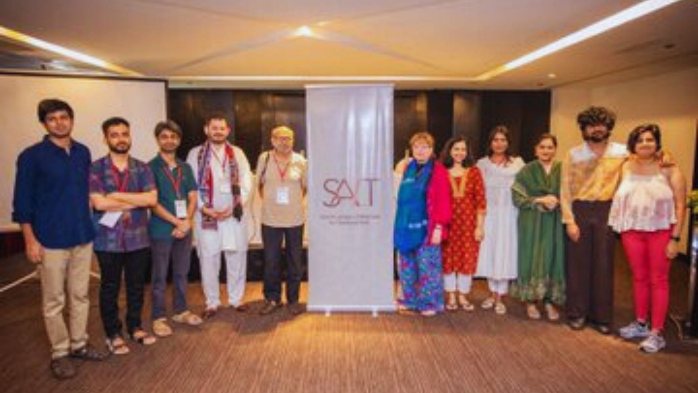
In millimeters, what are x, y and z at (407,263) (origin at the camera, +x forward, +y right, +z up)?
(3578, 479, -547)

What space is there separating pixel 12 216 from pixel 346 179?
7.06ft

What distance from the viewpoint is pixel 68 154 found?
8.58 feet

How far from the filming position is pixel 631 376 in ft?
8.64

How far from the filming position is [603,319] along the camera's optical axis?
10.6 ft

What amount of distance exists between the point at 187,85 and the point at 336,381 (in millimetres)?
6589

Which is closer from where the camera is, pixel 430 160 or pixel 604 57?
pixel 430 160

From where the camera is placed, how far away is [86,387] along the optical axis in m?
2.52

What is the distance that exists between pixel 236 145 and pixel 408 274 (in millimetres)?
5636

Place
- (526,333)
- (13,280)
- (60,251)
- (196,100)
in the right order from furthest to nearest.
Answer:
(196,100) → (13,280) → (526,333) → (60,251)

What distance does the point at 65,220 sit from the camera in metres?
2.56

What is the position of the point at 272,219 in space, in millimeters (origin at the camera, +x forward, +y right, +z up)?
(3533, -619, -183)

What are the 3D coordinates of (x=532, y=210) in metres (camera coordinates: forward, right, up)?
(3.37, 1.41, -0.10)

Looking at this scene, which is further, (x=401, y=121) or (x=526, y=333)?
(x=401, y=121)

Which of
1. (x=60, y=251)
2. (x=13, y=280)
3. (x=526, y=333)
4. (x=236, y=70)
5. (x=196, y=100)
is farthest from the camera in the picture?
(x=196, y=100)

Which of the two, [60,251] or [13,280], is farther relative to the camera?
[13,280]

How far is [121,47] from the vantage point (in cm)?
453

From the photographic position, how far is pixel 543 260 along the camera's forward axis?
11.1 ft

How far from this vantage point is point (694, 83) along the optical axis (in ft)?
18.2

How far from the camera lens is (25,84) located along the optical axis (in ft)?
15.0

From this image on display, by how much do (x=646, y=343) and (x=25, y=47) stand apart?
6.03 metres

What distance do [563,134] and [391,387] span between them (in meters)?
7.23

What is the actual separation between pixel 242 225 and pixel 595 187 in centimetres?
268
